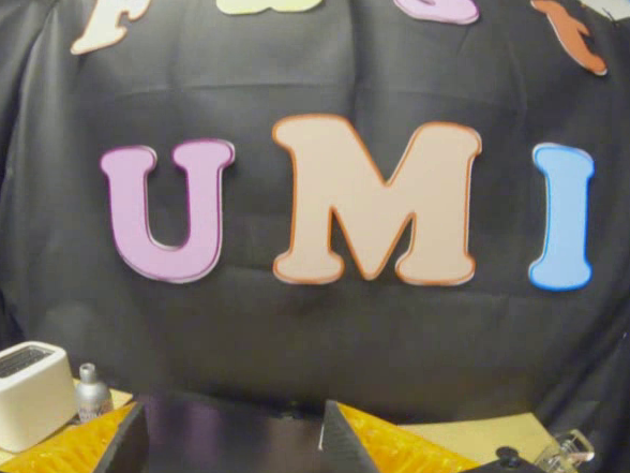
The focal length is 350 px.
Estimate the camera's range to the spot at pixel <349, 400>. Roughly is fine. 60 centimeters
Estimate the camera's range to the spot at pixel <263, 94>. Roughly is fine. 57 centimeters
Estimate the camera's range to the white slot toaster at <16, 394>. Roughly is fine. 31 centimeters
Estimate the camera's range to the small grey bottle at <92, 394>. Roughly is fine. 37 centimeters
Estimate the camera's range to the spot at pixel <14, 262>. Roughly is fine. 58 centimeters
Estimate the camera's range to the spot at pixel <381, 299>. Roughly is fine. 59 centimeters
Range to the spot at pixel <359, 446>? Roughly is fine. 10 centimeters
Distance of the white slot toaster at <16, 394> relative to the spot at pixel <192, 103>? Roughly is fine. 64 centimeters
